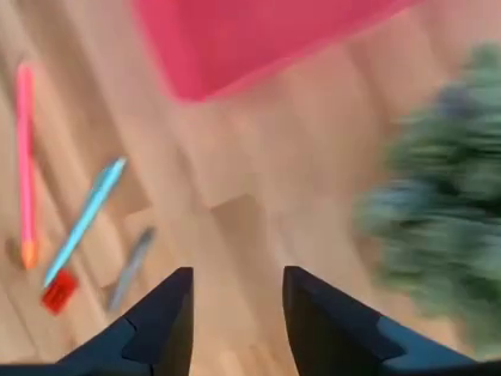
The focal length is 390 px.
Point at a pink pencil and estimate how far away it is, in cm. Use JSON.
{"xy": [24, 83], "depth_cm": 32.5}
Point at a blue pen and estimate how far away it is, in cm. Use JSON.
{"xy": [109, 175], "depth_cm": 31.9}
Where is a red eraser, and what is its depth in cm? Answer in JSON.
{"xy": [61, 289], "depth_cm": 35.8}
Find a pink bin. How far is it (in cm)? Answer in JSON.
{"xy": [224, 41], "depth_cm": 27.8}
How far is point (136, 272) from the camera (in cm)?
33.6
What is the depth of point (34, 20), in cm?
31.3
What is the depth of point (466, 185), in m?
0.157
